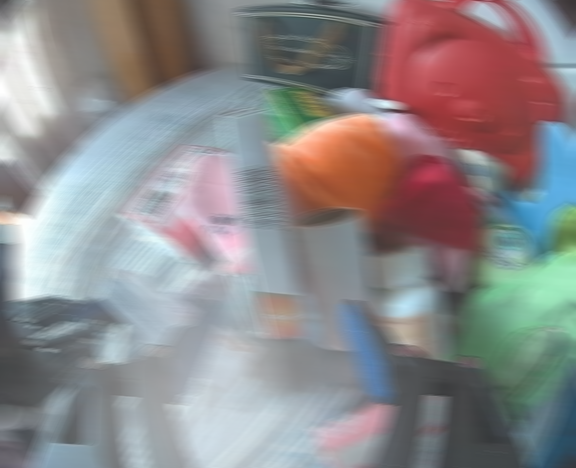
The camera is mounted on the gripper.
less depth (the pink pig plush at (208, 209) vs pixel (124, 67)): The pink pig plush at (208, 209)
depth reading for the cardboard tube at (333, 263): 134 millimeters
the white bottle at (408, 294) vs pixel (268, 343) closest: The white bottle at (408, 294)
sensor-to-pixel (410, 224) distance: 159 millimeters
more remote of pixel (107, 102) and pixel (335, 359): Pixel (107, 102)
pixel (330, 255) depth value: 132 millimeters
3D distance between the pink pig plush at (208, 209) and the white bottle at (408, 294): 143 millimeters
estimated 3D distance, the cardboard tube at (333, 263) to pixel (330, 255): 5 millimeters
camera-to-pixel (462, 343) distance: 148 millimeters
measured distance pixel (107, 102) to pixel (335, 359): 1311 millimeters
